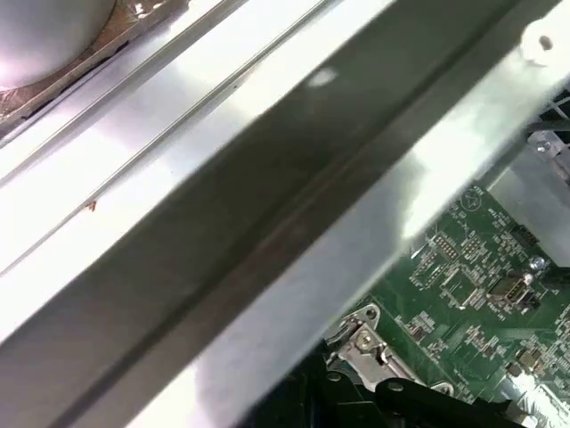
Estimate the camera's range to the case wall located at [267, 205]. (Unit: centimeters)
3.2 centimetres.
Check whether the distance from the camera to pixel [518, 270] is below 10 centimetres.
Options: No | Yes
No
Is it the case that pixel [523, 76] is closer to the camera than pixel [436, 389]?
Options: No | Yes
Yes
